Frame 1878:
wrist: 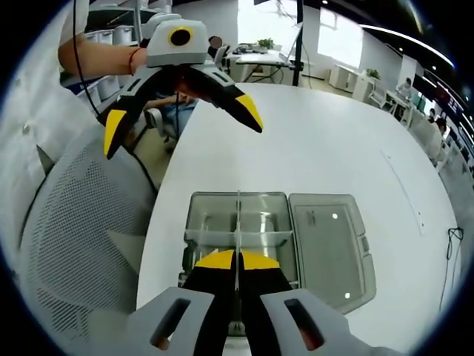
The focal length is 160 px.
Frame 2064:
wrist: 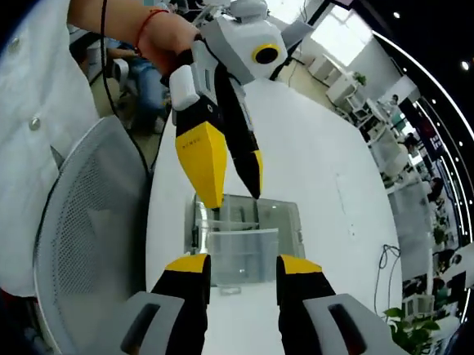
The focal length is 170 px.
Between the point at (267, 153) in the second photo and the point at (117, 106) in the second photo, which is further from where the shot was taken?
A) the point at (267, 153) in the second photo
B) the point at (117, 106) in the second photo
B) the point at (117, 106) in the second photo
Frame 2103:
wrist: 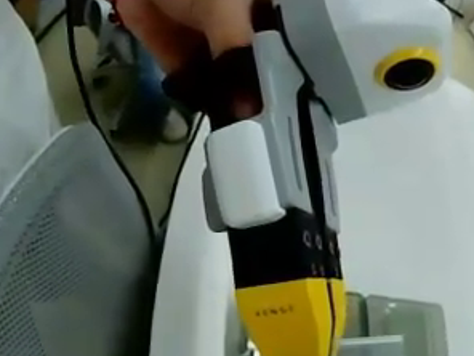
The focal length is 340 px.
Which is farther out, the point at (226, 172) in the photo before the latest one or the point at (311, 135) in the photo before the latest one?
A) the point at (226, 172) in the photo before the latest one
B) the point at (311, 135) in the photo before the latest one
B) the point at (311, 135) in the photo before the latest one
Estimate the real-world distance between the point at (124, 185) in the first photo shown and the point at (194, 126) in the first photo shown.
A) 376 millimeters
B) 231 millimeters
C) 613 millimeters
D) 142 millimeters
B) 231 millimeters
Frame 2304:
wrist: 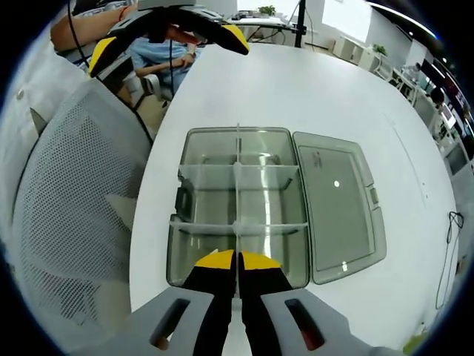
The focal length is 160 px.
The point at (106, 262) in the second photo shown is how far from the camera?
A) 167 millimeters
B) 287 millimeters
A) 167 millimeters
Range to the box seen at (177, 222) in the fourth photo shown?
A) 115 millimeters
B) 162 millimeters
A) 115 millimeters
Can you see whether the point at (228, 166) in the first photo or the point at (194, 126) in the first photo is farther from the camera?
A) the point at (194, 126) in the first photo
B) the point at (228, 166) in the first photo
A) the point at (194, 126) in the first photo
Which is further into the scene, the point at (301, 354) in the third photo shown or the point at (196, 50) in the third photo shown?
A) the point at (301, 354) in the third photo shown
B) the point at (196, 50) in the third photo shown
B) the point at (196, 50) in the third photo shown
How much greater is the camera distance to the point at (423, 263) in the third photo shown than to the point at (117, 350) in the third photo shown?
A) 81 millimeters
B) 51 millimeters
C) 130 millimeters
C) 130 millimeters
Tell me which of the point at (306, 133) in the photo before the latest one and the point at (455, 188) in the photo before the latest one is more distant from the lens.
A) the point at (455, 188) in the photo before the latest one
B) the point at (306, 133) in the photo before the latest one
A) the point at (455, 188) in the photo before the latest one
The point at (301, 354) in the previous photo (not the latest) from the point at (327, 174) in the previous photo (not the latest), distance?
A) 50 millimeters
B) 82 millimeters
B) 82 millimeters
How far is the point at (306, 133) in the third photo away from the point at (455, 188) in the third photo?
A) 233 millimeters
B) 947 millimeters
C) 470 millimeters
C) 470 millimeters
